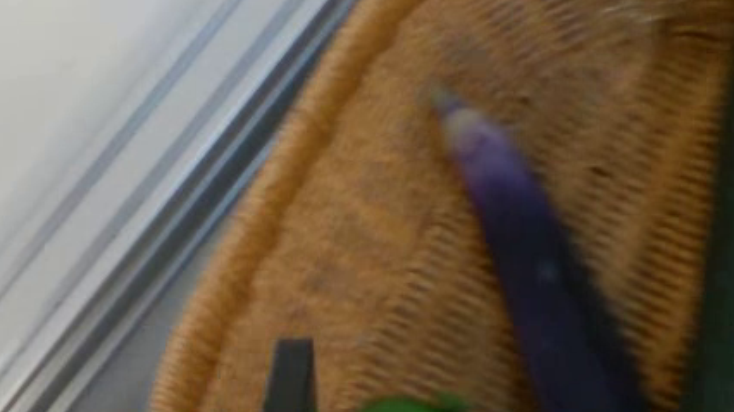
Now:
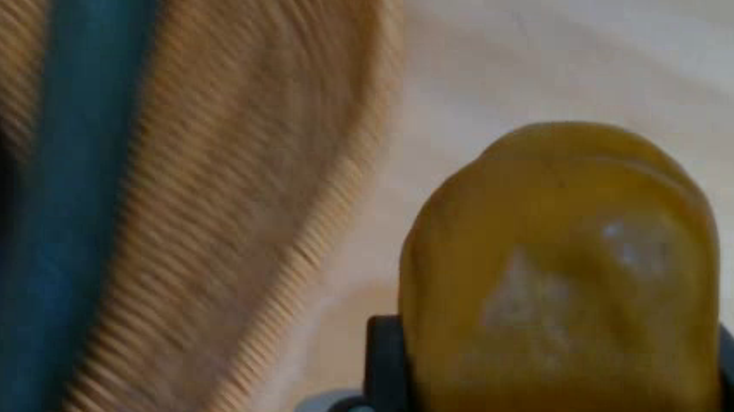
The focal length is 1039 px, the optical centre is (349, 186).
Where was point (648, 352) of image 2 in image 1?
out of view
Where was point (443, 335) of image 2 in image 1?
out of view
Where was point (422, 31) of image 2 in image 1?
out of view
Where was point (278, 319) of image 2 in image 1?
out of view
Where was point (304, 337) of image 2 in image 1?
out of view
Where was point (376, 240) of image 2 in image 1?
out of view
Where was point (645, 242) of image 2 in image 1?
out of view
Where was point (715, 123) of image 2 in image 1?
out of view
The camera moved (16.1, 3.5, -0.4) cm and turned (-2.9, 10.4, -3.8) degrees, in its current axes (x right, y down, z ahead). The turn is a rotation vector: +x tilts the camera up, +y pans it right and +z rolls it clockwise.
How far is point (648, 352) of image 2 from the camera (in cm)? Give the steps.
Match in image 1: out of view, so can't triangulate
Depth by eye ≈ 14.4 cm
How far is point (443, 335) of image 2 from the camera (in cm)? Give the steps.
Match in image 1: out of view, so can't triangulate
Depth by eye ≈ 15.1 cm
